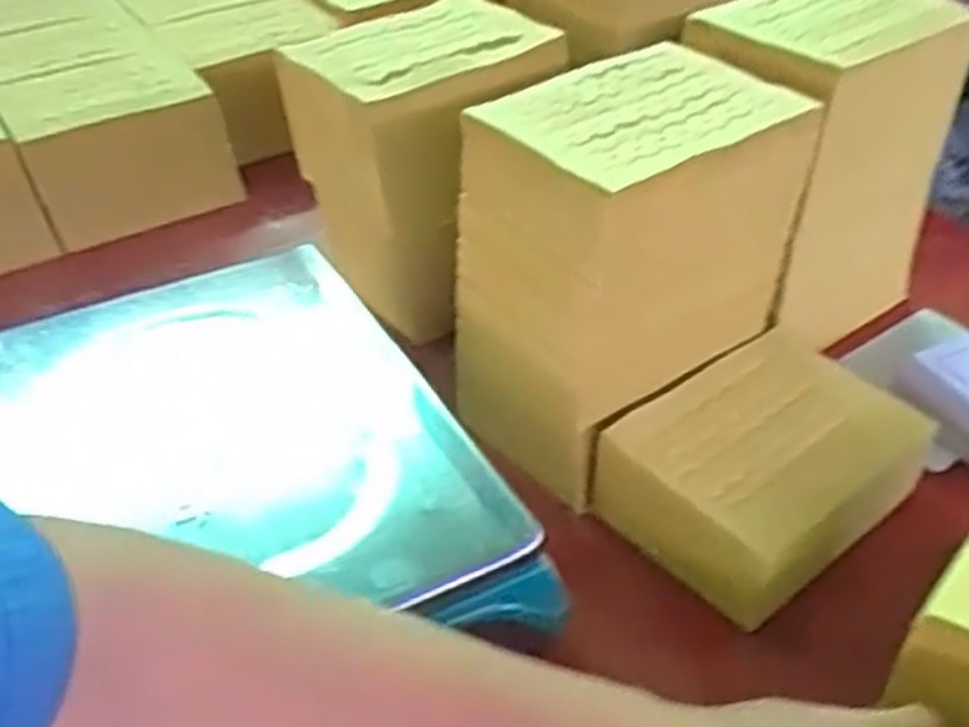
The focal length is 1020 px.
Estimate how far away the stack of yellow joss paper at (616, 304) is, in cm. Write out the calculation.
Edges: (586, 65), (583, 508)
Physical size ≈ 26.7 cm
Size in pixels = √((586 − 583)² + (508 − 65)²) = 443 px
Depth = focal length × physical size ÷ size in pixels = 1020 × 26.7 ÷ 443 = 61.5 cm
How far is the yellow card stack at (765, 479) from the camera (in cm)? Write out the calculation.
Edges: (650, 557), (859, 376)
Physical size ≈ 16.0 cm
Size in pixels = √((859 − 650)² + (557 − 376)²) = 276 px
Depth = focal length × physical size ÷ size in pixels = 1020 × 16.0 ÷ 276 = 59.1 cm
